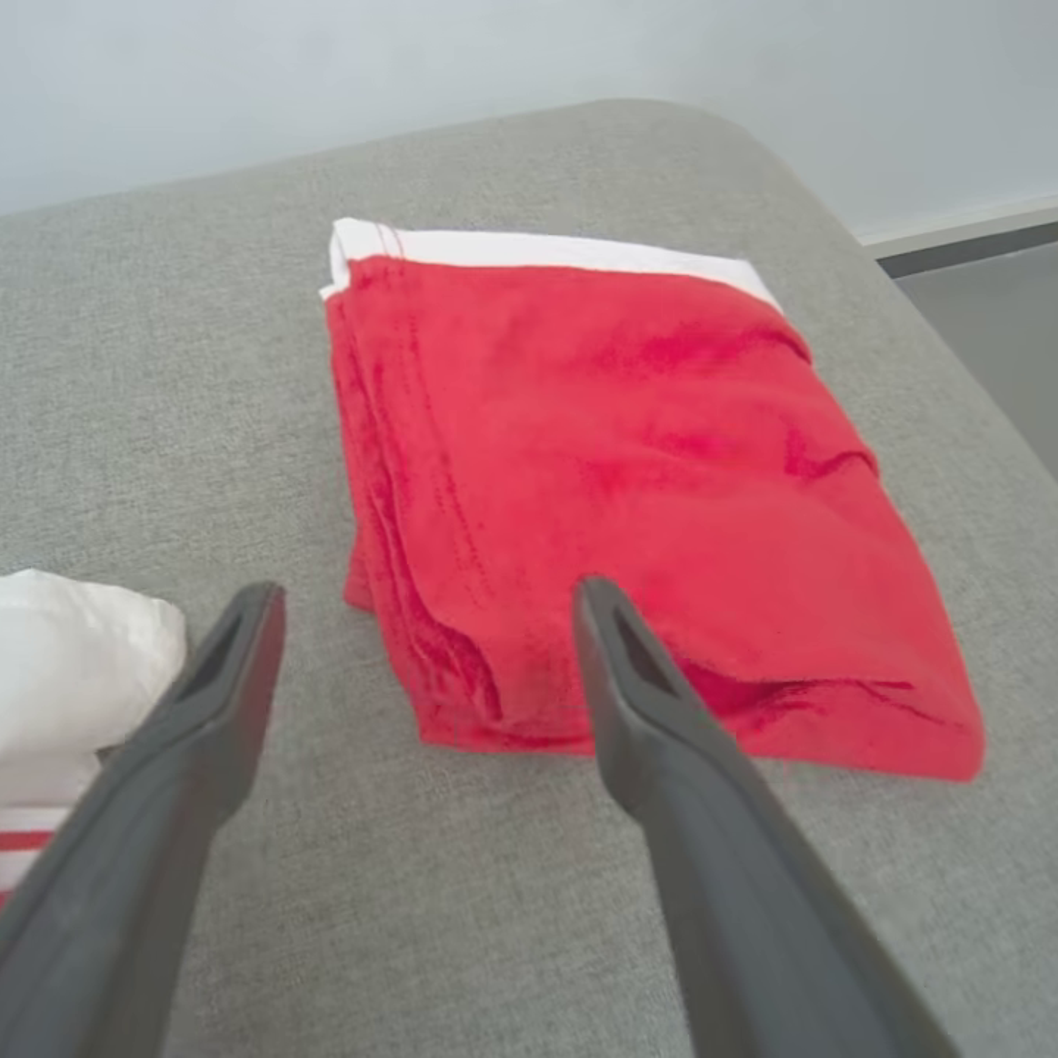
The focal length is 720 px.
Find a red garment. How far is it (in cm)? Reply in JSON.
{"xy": [601, 431], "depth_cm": 20.7}
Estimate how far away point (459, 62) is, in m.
0.434
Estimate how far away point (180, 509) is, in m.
0.222
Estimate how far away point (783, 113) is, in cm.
53.1
